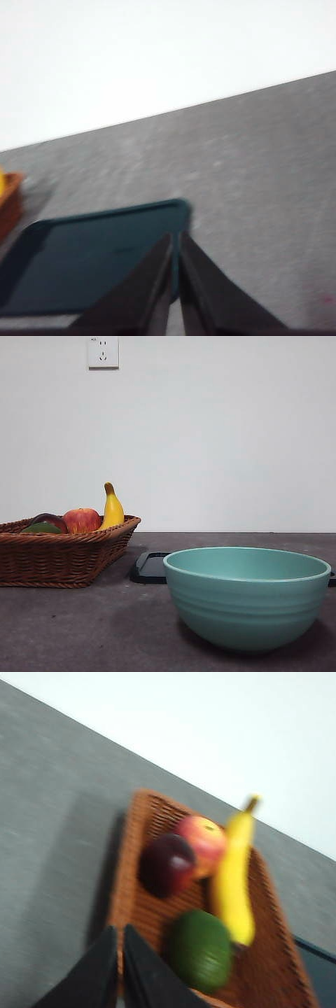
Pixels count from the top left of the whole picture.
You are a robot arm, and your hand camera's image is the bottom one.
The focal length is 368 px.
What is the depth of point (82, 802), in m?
0.485
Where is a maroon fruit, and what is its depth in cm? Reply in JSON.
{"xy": [167, 863], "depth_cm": 37.0}
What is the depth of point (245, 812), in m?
0.453
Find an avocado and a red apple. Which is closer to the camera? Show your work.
Avocado: pixel (201, 949), depth ~ 30.2 cm
Red apple: pixel (205, 840), depth ~ 41.2 cm
Compare the depths: 30.2 < 41.2
Answer: avocado
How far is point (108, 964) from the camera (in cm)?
9.5
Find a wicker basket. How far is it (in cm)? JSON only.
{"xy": [278, 978], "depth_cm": 34.1}
